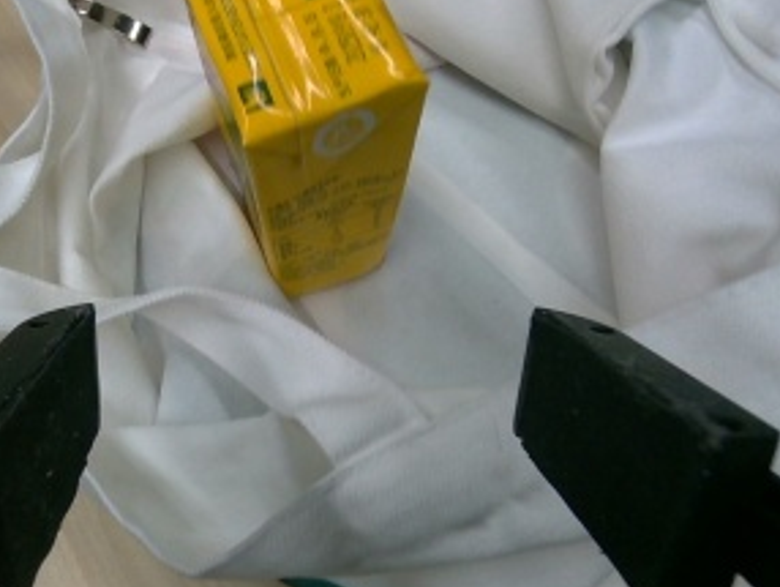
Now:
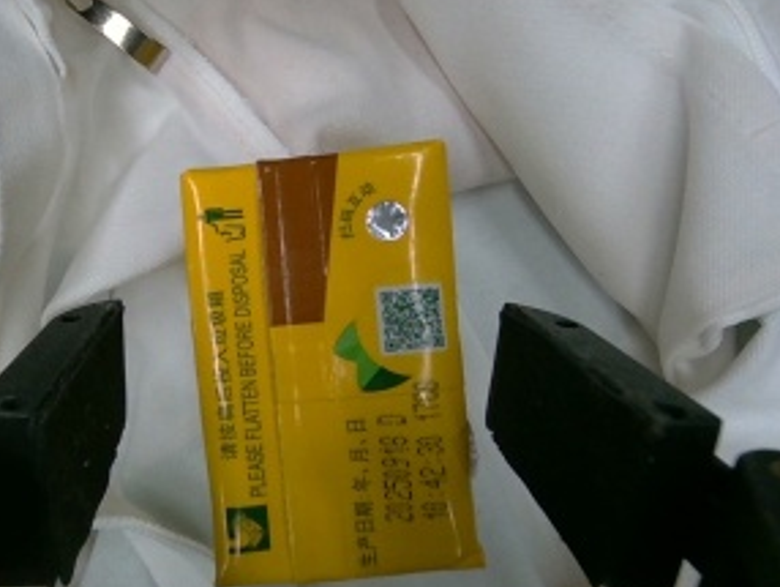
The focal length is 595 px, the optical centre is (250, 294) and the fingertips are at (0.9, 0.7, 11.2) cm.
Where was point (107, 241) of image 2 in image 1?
[133, 129]
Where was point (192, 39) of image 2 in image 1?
[168, 22]
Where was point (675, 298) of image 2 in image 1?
[567, 56]
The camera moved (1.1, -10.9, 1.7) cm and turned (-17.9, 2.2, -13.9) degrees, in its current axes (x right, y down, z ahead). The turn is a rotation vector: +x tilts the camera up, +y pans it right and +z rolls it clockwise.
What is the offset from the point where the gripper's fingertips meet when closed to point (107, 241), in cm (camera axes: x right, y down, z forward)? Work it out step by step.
Same point in image 1: (133, 129)
Lens distortion: small
With the camera's turn undone = (133, 129) rotated by (17.9, -2.2, 13.9) degrees = (164, -131)
Disparity in y = -131 - 241 = -372 px
Pixels from centre = -131 - 294 = -425 px
Depth = (focal length × move down - pixels from centre × move ahead) / disparity = (595 × (-10.9) - (-425) × 1.7) / (-372) = (-6485.5 - (-722.5)) / (-372) = -5763 / (-372) = 15.5 cm
Right of the camera = (x - centre x) × depth / focal length = (107 - 250) × 15.5 / 595 = -3.7 cm
Down from the camera = (y - centre y) × depth / focal length = (241 - 294) × 15.5 / 595 = -1.4 cm
Offset = (right, down, depth) - fingertips = (-3.7, -1.4, 15.5) - (0.9, 0.7, 11.2) = (-4.6, -2.1, 4.3) cm
Would the fingertips close on that exact spot? no
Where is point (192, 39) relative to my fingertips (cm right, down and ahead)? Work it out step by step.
Same point in image 1: (168, 22)
Lens distortion: small
With the camera's turn undone = (168, 22) rotated by (17.9, -2.2, 13.9) degrees = (233, -270)
Disparity in y = -270 - 39 = -309 px
Pixels from centre = -270 - 294 = -564 px
Depth = (focal length × move down - pixels from centre × move ahead) / disparity = (595 × (-10.9) - (-564) × 1.7) / (-309) = (-6485.5 - (-958.8)) / (-309) = -5526.7 / (-309) = 17.9 cm
Right of the camera = (x - centre x) × depth / focal length = (192 - 250) × 17.9 / 595 = -1.7 cm
Down from the camera = (y - centre y) × depth / focal length = (39 - 294) × 17.9 / 595 = -7.7 cm
Offset = (right, down, depth) - fingertips = (-1.7, -7.7, 17.9) - (0.9, 0.7, 11.2) = (-2.6, -8.4, 6.7) cm
Would the fingertips close on that exact spot? no
